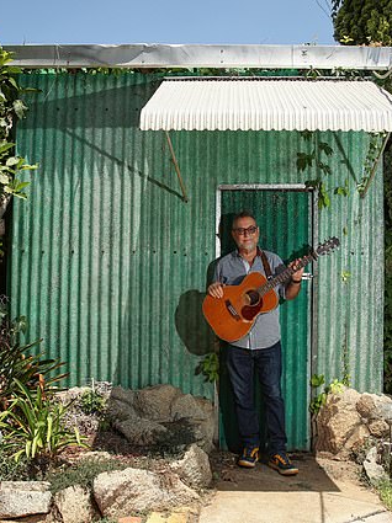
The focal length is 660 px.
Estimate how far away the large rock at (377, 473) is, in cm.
561.9
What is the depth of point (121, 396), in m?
6.199
